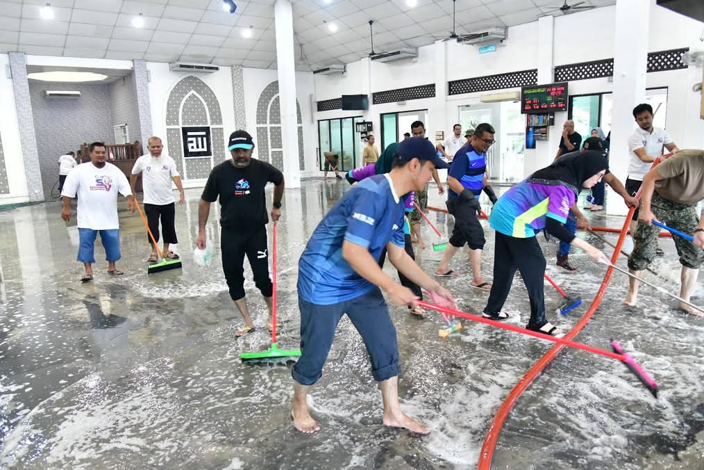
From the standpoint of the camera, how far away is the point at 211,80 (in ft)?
60.8

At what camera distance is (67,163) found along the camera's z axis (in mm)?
15250

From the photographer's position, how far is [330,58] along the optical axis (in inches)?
752

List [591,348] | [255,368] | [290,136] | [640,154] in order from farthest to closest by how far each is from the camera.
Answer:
[290,136] > [640,154] > [255,368] > [591,348]

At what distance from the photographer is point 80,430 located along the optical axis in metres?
2.80

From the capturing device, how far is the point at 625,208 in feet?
29.8

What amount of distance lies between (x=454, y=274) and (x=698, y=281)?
2264 millimetres

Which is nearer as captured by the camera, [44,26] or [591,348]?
[591,348]

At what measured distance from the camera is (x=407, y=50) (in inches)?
637

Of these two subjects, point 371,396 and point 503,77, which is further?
point 503,77

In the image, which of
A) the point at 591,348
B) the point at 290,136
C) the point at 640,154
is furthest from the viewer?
the point at 290,136

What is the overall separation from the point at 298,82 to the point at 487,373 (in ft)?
61.7

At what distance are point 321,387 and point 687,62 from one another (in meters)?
10.8

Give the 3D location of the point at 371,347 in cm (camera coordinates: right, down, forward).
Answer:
(9, 55, 257)

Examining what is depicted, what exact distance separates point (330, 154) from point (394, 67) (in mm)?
3923

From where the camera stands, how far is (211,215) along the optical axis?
11.6 m

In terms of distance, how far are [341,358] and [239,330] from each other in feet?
3.17

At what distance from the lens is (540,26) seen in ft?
43.0

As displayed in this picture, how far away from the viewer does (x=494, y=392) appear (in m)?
3.06

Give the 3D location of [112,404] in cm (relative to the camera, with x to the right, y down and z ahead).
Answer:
(-139, 98, 308)

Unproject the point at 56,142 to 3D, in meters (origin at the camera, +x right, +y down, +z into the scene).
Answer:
(-10.91, -3.40, 19.56)

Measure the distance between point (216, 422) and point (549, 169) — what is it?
2.62 m

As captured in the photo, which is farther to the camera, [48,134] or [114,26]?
[48,134]
